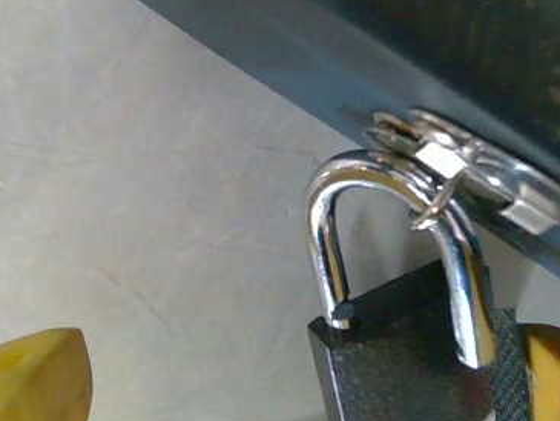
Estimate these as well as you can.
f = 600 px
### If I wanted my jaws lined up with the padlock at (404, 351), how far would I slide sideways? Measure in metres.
right: 0.017

